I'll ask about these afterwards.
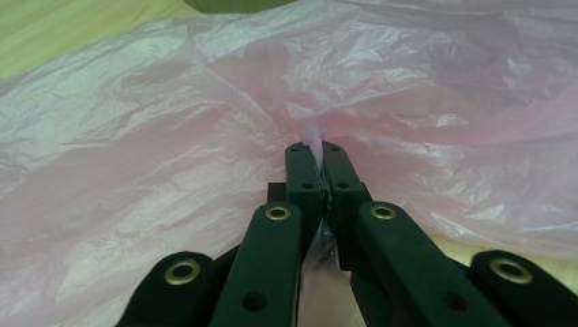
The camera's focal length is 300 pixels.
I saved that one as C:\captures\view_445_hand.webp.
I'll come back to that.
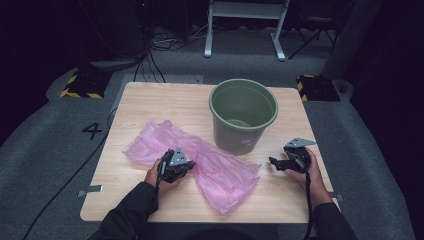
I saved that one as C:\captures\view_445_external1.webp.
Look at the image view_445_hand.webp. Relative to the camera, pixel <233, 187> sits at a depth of 4.8 inches.
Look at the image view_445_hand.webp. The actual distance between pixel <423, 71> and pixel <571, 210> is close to 3.3 inches.
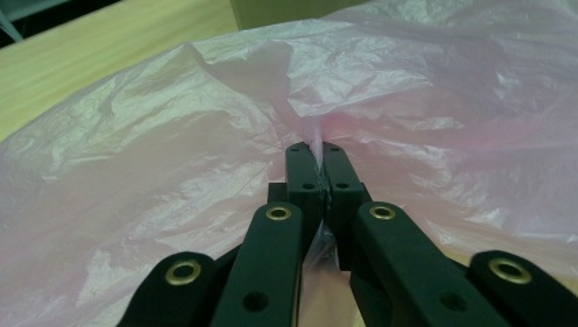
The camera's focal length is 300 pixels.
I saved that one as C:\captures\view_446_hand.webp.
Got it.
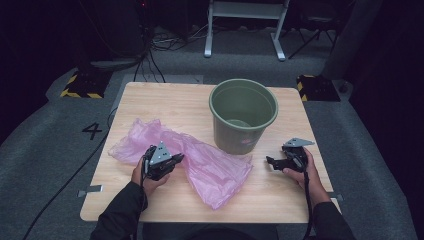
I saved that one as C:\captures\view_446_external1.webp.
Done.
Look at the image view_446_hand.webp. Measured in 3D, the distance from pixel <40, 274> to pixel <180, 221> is 2.7 inches.
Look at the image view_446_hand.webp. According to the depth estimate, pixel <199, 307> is 2.0 inches from the camera.
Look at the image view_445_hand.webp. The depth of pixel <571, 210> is 4.3 inches.
